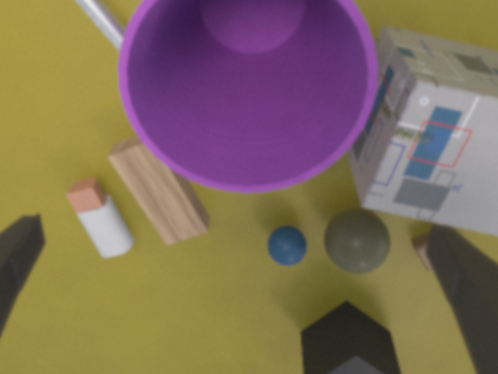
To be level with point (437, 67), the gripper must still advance 130 mm.
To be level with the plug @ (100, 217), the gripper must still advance 173 mm.
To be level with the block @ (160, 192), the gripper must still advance 173 mm.
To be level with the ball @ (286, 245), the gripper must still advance 164 mm.
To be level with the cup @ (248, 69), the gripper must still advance 163 mm.
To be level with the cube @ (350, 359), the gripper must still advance 140 mm.
